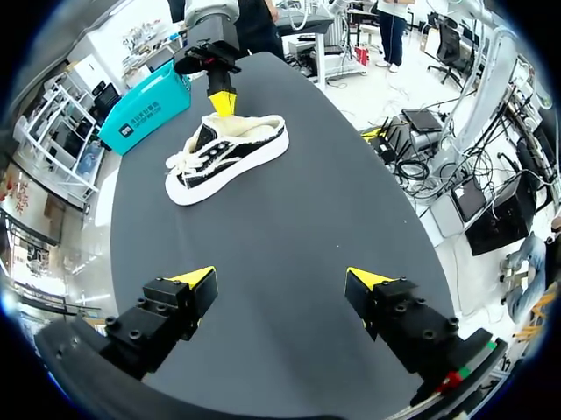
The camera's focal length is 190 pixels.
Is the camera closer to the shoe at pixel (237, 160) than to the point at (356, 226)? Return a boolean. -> false
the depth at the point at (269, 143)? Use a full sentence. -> The estimated depth of the point at (269, 143) from the camera is 31 centimetres.
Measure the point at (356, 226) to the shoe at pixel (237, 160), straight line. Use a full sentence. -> The shoe at pixel (237, 160) lies at a distance from the point at (356, 226) of about 22 centimetres.
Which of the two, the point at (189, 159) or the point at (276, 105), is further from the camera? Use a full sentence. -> Between the point at (276, 105) and the point at (189, 159), the one that lies farther from the camera is the point at (276, 105).
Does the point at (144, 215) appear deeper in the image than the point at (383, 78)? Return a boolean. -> false
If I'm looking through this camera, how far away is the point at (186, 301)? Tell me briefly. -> The point at (186, 301) sits 7 centimetres from the camera.
